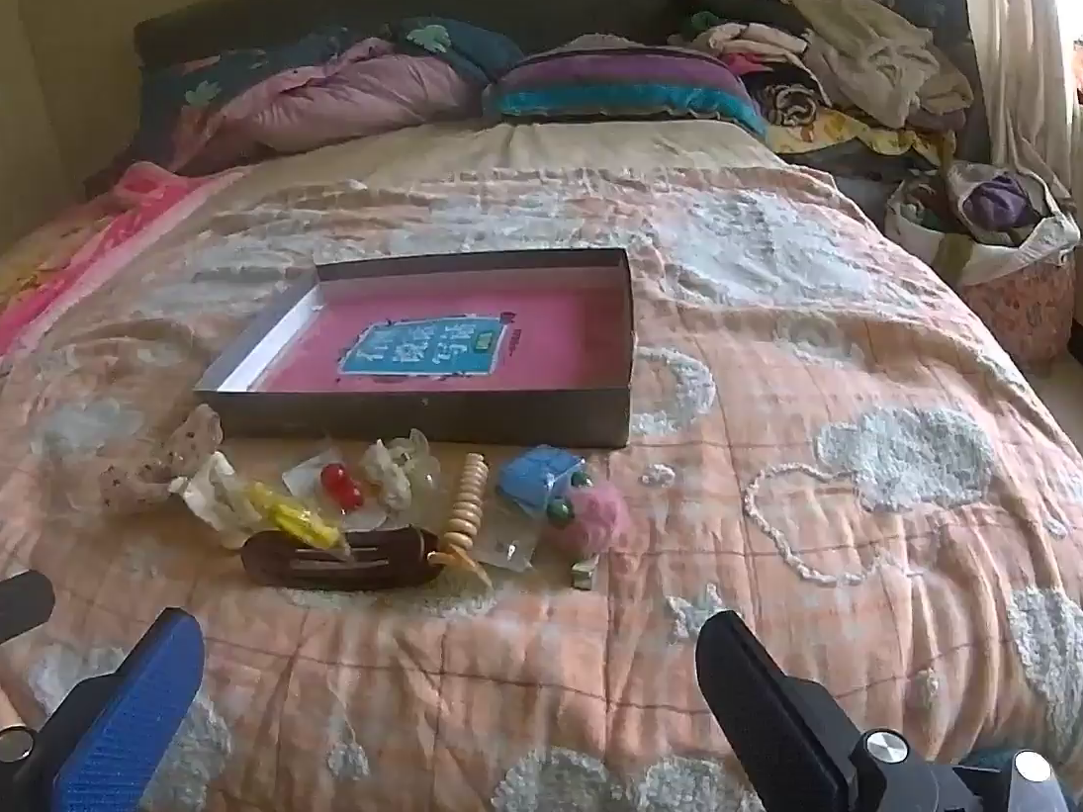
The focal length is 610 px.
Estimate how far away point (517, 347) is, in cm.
45.4
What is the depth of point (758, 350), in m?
0.407
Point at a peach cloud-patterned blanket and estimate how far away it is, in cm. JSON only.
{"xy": [453, 766], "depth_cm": 24.0}
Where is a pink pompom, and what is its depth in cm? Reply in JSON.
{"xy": [601, 515], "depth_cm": 29.1}
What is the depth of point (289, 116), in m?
1.301
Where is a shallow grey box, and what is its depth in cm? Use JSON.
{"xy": [518, 417], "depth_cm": 35.8}
